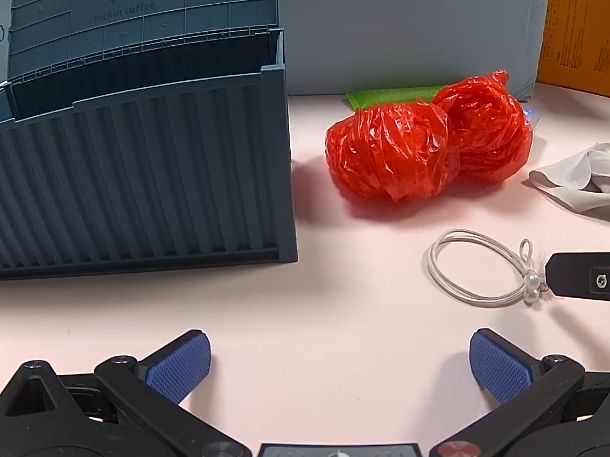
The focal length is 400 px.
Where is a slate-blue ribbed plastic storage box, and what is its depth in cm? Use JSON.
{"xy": [132, 142], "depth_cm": 14.7}
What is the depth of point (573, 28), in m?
0.430
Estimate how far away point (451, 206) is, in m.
0.235
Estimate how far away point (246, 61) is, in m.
0.227
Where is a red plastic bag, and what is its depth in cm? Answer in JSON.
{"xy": [393, 150], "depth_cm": 20.5}
